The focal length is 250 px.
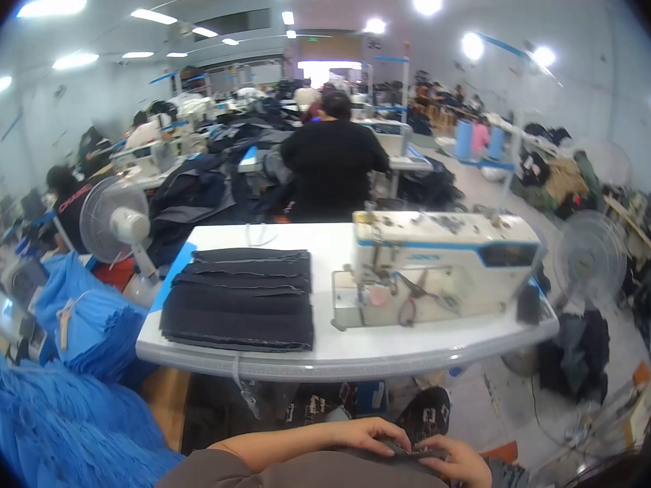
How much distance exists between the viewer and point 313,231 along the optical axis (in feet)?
2.73

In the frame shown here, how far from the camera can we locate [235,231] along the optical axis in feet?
2.68

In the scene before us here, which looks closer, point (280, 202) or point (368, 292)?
point (368, 292)

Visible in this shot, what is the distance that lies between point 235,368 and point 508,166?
957 mm

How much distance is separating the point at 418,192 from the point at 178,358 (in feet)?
7.32

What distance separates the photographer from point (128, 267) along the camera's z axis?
1003mm

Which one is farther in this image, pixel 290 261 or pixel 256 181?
pixel 256 181

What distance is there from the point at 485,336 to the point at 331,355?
38.3cm

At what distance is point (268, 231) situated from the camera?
82.8 centimetres

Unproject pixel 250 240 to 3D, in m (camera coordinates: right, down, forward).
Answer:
(-0.242, -0.012, 0.790)

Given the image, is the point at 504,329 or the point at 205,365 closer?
the point at 205,365

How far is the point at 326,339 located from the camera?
52.1 cm

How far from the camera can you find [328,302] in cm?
60.3

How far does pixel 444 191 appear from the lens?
83.64 inches

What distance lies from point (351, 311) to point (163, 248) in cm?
88.1

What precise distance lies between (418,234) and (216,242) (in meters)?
0.62

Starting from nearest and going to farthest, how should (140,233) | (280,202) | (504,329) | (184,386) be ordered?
(504,329), (184,386), (140,233), (280,202)

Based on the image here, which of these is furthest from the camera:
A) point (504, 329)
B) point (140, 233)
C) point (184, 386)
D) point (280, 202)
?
point (280, 202)

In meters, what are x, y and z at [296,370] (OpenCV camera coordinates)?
(-0.060, 0.261, 0.468)

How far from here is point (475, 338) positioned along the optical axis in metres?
0.50

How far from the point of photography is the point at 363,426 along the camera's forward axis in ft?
1.00

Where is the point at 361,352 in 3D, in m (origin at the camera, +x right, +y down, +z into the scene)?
(0.077, 0.229, 0.491)

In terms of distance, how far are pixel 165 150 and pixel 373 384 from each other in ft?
5.68
